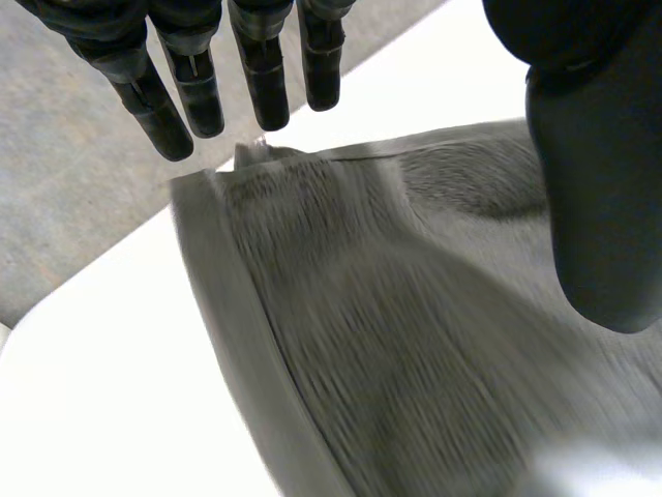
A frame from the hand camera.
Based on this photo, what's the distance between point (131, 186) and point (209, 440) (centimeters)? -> 42.3 centimetres
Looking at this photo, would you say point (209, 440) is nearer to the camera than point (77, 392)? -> yes
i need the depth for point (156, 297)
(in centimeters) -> 45.2 centimetres
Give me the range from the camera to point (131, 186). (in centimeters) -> 58.6 centimetres
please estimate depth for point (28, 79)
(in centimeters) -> 49.1 centimetres
